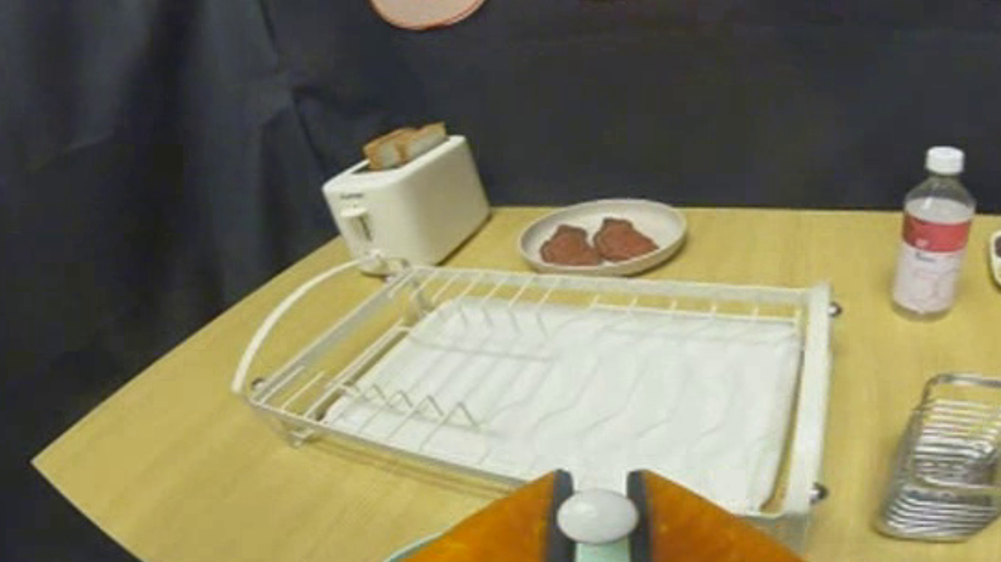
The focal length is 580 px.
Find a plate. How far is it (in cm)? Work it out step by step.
Location: (654, 217)
Edge pixels: (520, 238), (683, 238)
Span in the image = 683 − 520 = 163 px
Physical span ≈ 19.8 cm
Depth = focal length × physical span ÷ span in the image = 580 × 19.8 ÷ 163 = 70.5 cm
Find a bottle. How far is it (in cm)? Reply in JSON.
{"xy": [942, 207], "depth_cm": 37.1}
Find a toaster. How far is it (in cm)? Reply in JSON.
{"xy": [407, 207], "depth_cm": 65.1}
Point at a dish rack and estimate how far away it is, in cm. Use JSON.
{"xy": [498, 374], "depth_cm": 51.0}
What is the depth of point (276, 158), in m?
0.959
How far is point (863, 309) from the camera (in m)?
0.477
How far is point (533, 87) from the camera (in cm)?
73.3
